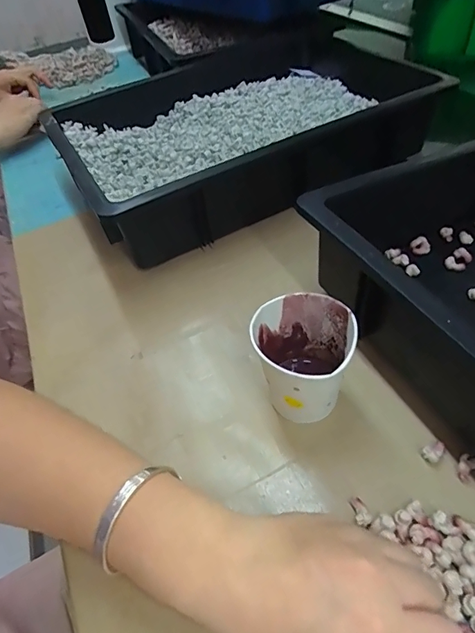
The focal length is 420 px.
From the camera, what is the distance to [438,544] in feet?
0.855

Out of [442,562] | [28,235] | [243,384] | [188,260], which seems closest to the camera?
[442,562]

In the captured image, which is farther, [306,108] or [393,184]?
[306,108]

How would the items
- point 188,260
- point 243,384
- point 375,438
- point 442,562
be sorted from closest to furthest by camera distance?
1. point 442,562
2. point 375,438
3. point 243,384
4. point 188,260

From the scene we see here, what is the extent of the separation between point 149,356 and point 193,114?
1.340ft

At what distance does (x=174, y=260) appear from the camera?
479mm

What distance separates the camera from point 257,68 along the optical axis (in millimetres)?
659

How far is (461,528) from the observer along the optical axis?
0.871ft

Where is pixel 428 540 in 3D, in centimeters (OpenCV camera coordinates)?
(11.8, 13.9, 26.3)

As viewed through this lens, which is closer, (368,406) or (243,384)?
(368,406)

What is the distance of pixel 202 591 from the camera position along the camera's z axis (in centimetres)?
20.3

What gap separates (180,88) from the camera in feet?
2.035

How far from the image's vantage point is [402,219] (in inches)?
17.19

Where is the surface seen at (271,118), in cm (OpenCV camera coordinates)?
(4.5, -26.5, 56.8)

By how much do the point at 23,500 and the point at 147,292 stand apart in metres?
0.252

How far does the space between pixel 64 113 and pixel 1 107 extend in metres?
0.199

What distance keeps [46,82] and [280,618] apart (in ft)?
3.118

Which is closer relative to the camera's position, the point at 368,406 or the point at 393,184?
the point at 368,406

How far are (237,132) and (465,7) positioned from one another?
1.506ft

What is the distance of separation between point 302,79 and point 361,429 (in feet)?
1.785

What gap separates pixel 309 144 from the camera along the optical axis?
45.5 cm

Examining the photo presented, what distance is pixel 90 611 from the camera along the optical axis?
0.863 feet

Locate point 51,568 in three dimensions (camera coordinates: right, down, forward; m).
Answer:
(-0.178, 0.241, 0.406)
